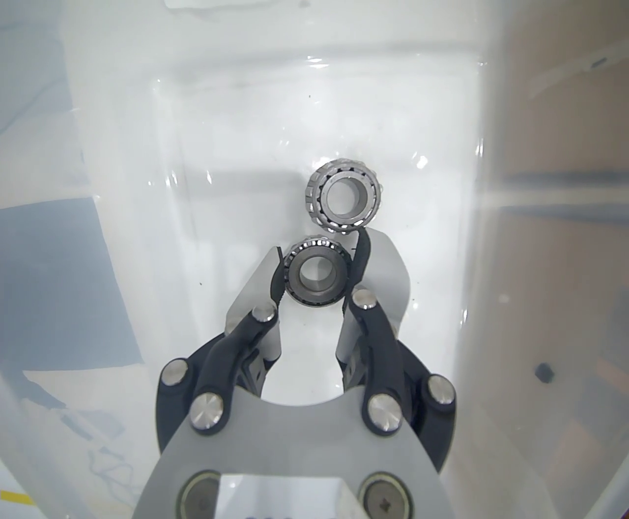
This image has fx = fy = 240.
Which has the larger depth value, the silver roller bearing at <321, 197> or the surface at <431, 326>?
The surface at <431, 326> is the more distant one.

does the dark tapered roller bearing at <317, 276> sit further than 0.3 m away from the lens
No

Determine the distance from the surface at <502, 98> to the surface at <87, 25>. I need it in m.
Around 0.212 m.

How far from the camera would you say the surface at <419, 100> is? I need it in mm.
Roughly 115 mm from the viewpoint.

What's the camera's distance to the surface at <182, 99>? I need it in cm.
Depth: 11.5 cm.

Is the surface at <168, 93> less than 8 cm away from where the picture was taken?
No

